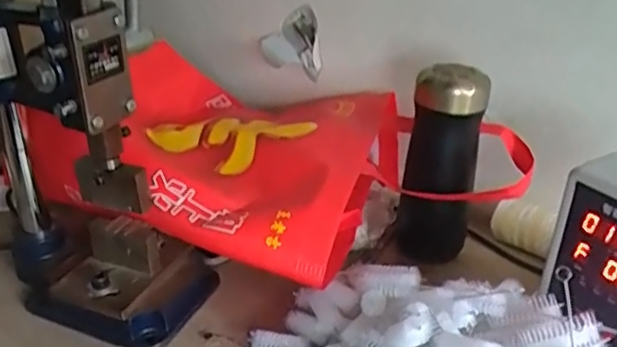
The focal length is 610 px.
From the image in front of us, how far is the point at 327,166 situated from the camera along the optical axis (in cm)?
59.3

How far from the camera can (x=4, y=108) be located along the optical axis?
542 millimetres

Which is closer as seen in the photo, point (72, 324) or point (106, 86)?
point (106, 86)

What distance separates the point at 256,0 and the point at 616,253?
2.353 feet

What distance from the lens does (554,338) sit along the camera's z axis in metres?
0.440

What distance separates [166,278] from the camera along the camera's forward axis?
0.575m

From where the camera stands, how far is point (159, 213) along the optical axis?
562 mm

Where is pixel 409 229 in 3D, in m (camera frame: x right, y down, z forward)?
(0.109, 0.060, 0.663)

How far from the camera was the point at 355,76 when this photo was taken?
0.843 metres

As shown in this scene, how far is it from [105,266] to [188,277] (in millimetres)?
78

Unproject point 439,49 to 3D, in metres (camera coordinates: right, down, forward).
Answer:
(0.166, -0.157, 0.775)

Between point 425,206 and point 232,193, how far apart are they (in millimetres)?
200

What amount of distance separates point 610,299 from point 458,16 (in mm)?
384

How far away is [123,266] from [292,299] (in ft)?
0.529

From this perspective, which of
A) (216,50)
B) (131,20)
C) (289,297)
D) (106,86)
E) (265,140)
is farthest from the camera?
(216,50)

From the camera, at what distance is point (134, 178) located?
505mm

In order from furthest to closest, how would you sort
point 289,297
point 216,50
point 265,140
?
point 216,50, point 265,140, point 289,297

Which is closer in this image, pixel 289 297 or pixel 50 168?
pixel 289 297

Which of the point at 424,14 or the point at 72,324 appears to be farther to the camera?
the point at 424,14

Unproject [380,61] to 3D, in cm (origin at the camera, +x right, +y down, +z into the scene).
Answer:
(9.6, -14.9, 81.7)

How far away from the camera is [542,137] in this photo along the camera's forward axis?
674 mm

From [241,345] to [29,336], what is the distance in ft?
0.617

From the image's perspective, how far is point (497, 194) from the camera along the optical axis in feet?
2.041
